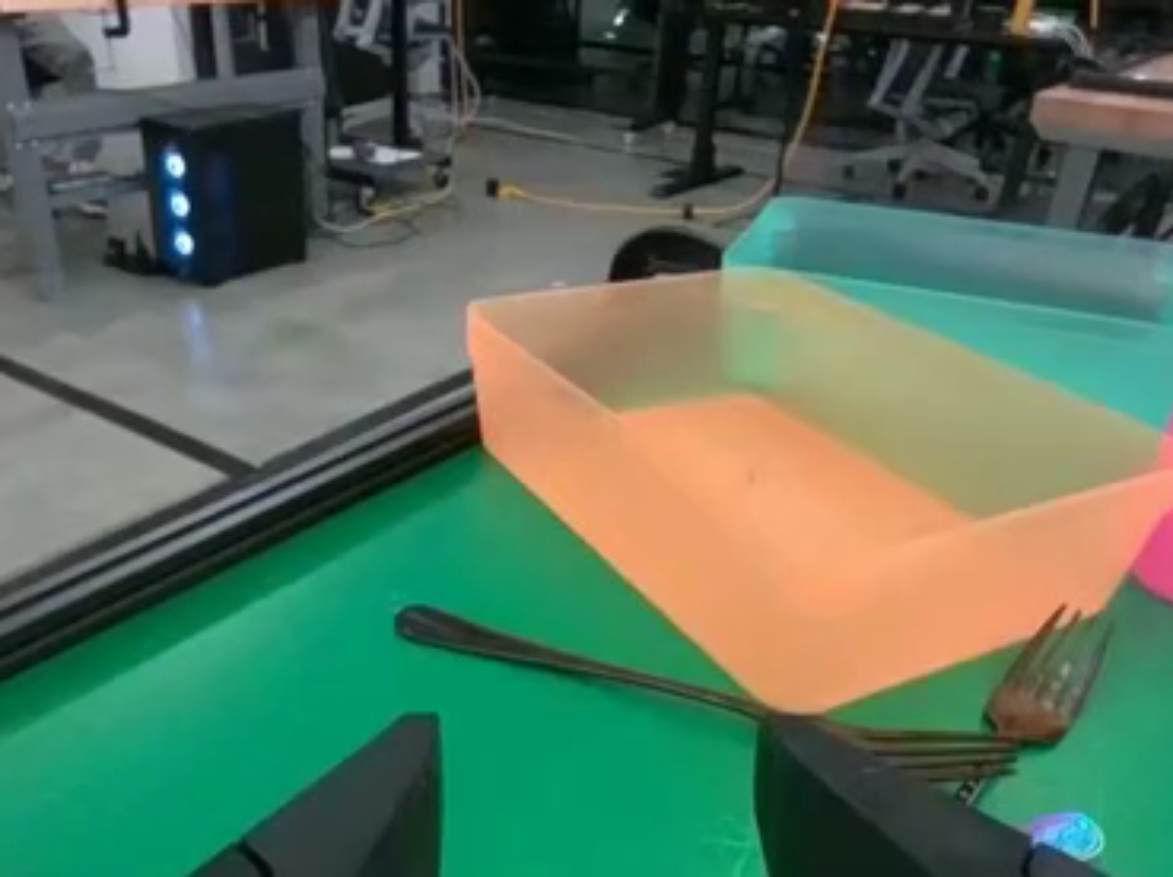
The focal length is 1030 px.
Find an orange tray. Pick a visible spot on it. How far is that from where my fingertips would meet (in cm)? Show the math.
Where the fingertips would meet: pixel (602, 762), depth: about 11.0 cm
Orange tray: pixel (847, 490), depth: about 47.6 cm
Forward = object depth - fingertip depth = 47.6 - 11.0 = 36.6 cm
Right of the fingertips: about 14.7 cm
Down from the fingertips: about -6.1 cm
Total distance = sqrt(forward^2 + right^2 + down^2) = sqrt(36.6^2 + 14.7^2 + (-6.1)^2) = 39.9 cm
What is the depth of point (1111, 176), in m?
1.872
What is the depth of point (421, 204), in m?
4.070
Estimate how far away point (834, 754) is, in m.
0.094
